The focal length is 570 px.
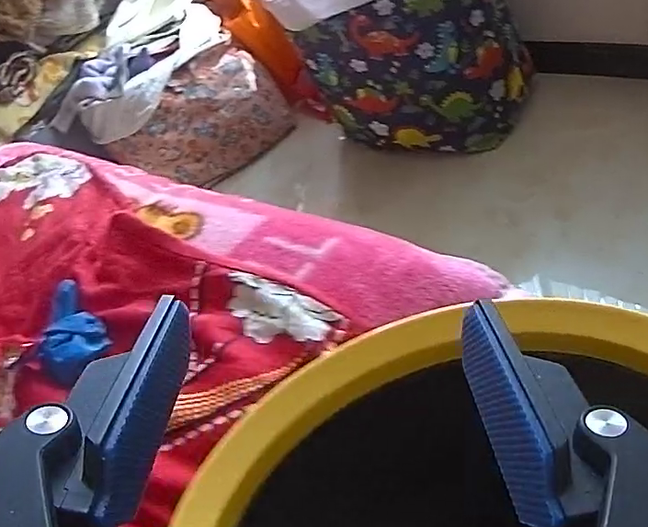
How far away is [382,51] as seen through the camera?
110.6 cm

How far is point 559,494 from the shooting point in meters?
0.074

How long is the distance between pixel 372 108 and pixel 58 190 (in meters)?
0.843

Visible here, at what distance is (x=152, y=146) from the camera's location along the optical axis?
1415 millimetres

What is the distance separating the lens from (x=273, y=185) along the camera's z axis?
146.2cm

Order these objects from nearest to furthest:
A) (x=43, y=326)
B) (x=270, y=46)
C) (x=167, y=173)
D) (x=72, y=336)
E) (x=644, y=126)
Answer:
1. (x=72, y=336)
2. (x=43, y=326)
3. (x=644, y=126)
4. (x=167, y=173)
5. (x=270, y=46)

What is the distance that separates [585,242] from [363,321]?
76.8 cm

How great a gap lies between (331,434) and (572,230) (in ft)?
2.868

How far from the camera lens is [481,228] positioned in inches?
43.22

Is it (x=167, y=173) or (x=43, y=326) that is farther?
(x=167, y=173)

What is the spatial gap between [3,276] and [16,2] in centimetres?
141.8

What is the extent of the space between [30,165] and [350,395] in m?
0.670

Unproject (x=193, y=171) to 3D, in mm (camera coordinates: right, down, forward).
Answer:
(-354, -243, 1488)

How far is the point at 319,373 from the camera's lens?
0.907ft

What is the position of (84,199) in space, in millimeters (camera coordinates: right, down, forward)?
(-241, -59, 531)

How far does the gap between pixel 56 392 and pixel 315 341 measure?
0.184 m

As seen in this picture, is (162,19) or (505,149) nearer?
(505,149)

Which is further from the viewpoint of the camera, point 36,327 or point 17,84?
point 17,84

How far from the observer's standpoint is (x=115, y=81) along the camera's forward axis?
4.551 ft

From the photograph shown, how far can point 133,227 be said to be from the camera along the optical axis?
0.423m

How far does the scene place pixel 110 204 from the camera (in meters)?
0.501

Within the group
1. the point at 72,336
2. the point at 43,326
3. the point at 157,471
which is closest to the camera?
the point at 157,471

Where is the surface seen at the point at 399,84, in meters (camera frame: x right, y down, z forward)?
(0.162, -0.380, 1.158)
